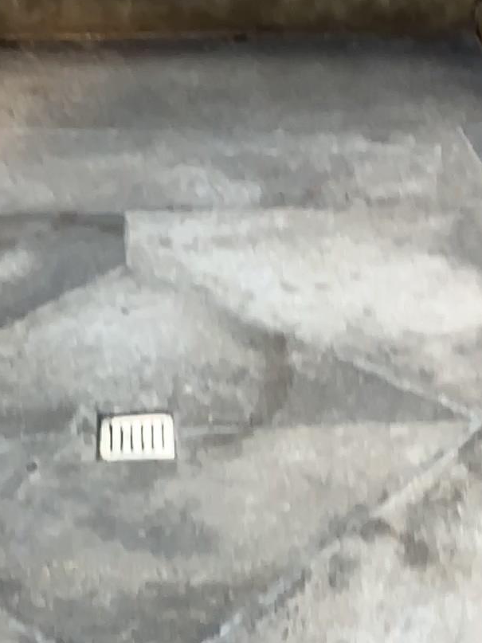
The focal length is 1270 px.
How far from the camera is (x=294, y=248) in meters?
3.14

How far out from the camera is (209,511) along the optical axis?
2.28m

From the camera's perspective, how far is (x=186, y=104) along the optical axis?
3936mm

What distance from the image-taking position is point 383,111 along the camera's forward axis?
3.92 metres

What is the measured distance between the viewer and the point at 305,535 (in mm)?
2229

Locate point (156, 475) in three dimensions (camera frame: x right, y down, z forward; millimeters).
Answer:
(-158, 288, 2367)

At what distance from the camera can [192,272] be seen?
9.95 ft

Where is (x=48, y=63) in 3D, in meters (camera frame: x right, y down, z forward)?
(-0.63, -0.85, 4.26)

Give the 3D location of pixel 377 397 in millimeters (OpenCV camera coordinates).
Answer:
(279, 156, 2589)

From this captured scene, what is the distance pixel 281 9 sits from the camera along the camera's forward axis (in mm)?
4459

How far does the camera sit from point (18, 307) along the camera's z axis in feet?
9.45

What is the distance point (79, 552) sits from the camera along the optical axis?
2176 mm
